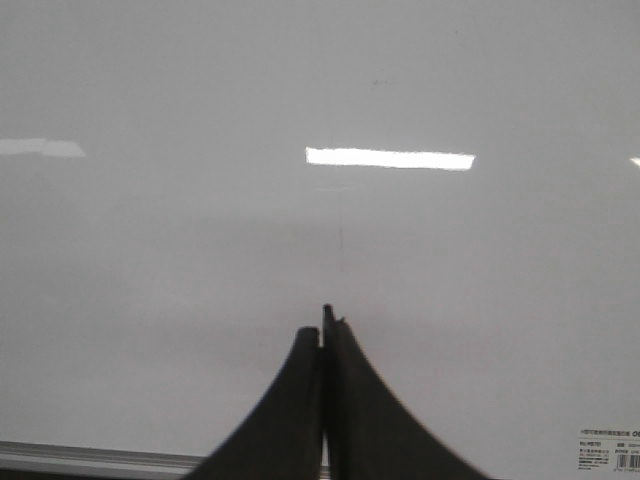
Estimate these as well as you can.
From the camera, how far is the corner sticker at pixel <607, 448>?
30.1cm
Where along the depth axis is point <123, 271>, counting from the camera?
31.4cm
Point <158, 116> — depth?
30.7cm
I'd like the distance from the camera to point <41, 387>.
32.4cm
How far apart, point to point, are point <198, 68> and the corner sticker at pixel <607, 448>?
34.1cm
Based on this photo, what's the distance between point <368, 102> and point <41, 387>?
27.8cm
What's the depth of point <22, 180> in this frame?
31.5cm
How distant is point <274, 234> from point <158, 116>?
10.3cm
